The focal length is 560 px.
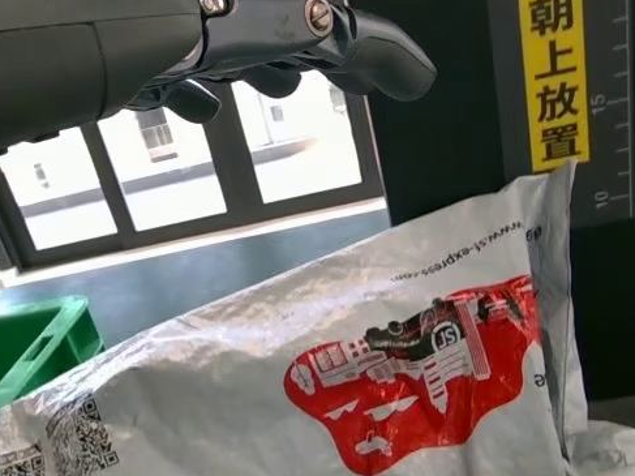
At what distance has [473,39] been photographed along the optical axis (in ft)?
0.668

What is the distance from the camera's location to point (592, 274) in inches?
9.57

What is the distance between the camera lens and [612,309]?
24.9cm

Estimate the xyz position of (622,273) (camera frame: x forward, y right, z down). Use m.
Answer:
(0.242, 0.126, 0.014)

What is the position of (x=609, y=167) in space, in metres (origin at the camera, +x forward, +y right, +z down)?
(0.224, 0.112, -0.027)

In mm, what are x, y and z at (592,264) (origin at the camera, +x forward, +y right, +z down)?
(241, 113, 11)

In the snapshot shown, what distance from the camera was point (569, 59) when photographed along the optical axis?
8.13 inches

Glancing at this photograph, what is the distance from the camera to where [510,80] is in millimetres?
210

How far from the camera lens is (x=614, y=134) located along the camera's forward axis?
0.218 metres

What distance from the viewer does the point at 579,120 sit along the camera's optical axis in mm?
216

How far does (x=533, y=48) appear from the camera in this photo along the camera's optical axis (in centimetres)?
20.5

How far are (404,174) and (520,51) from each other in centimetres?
6.0

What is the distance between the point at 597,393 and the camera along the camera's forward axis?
264 mm
